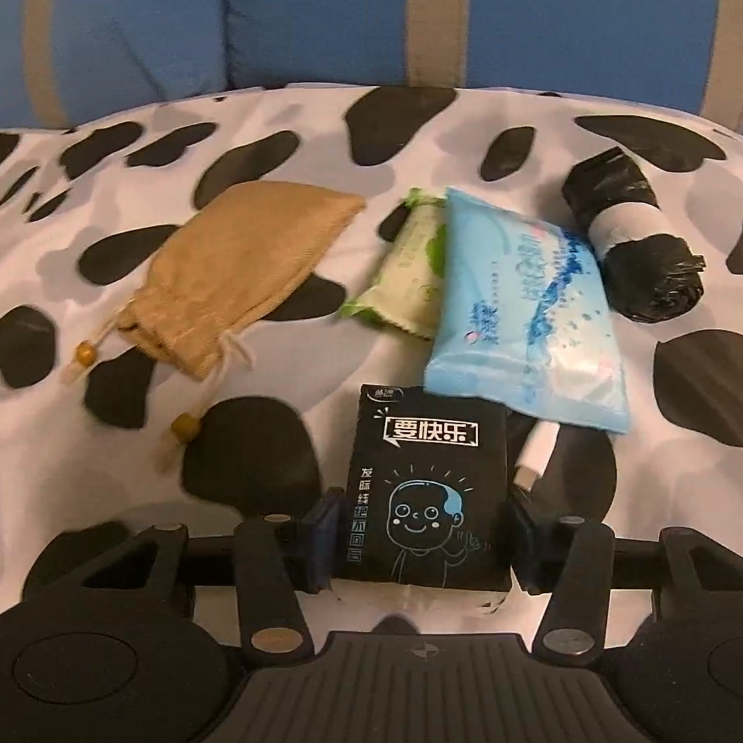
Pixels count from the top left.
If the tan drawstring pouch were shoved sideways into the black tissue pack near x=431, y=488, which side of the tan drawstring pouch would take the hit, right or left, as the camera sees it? Right
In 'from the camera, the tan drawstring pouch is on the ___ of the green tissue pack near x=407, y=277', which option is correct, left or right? Left
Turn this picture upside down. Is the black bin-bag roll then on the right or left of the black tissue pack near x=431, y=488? Left
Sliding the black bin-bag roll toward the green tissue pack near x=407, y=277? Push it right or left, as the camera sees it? Left
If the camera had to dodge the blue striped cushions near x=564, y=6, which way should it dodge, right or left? Left
